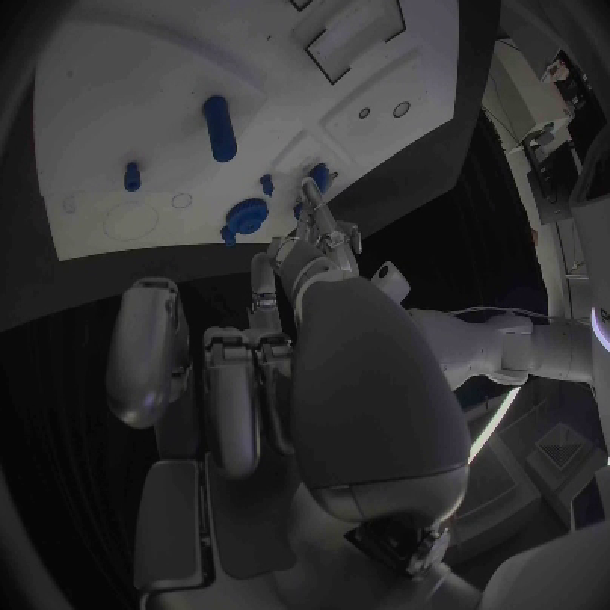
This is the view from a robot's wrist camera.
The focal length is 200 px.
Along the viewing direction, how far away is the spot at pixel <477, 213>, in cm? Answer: 105.3
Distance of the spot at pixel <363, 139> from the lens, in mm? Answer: 219
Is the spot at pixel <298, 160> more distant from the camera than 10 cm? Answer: Yes.
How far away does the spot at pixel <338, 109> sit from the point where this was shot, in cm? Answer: 16.6
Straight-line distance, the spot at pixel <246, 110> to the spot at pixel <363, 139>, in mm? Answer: 159
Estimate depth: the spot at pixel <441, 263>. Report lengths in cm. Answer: 118.3
